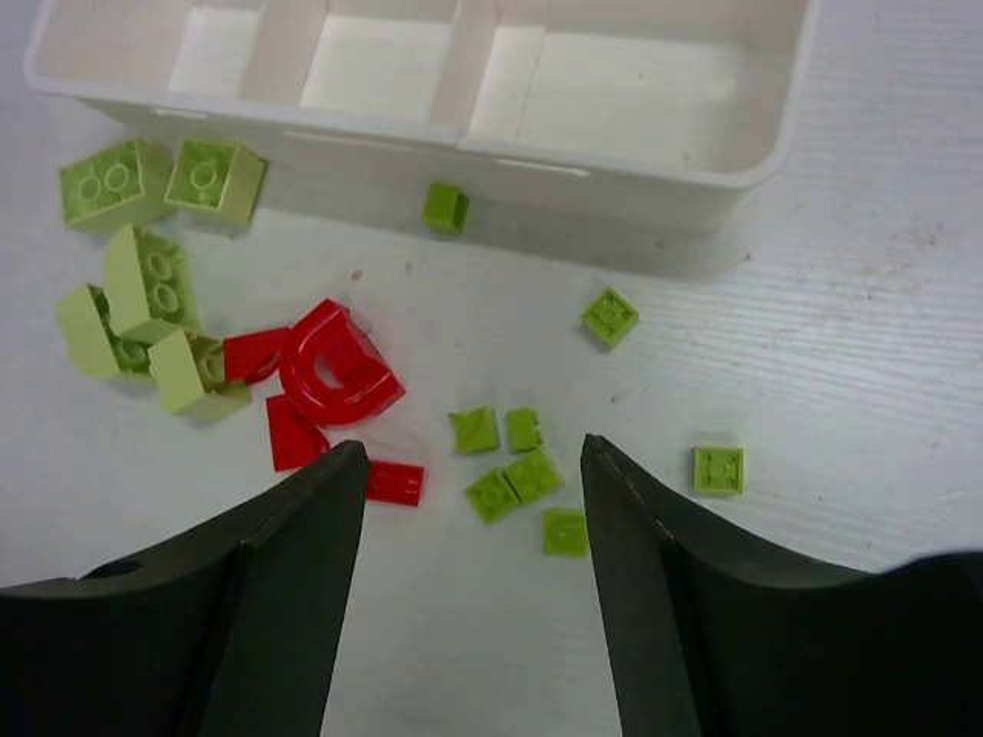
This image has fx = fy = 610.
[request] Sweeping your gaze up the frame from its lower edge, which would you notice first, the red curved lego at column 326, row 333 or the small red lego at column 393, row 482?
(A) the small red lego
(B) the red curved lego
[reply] (A)
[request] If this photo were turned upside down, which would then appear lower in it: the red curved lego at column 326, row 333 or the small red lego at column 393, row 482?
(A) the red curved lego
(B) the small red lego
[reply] (A)
